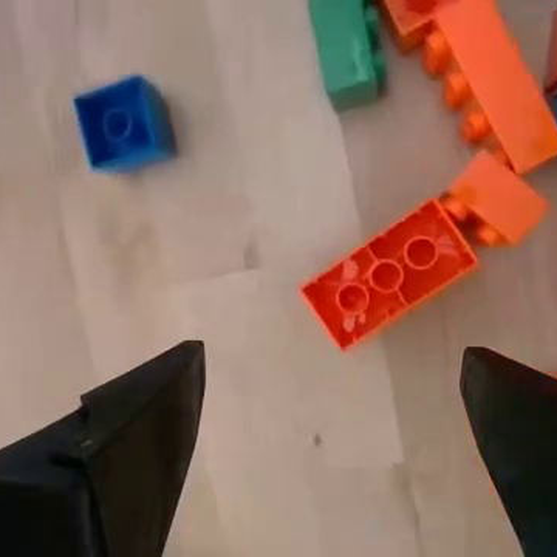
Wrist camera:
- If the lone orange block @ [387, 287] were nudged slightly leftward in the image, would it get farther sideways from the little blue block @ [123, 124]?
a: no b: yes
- a
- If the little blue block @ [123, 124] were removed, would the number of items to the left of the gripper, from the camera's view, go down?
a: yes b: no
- a
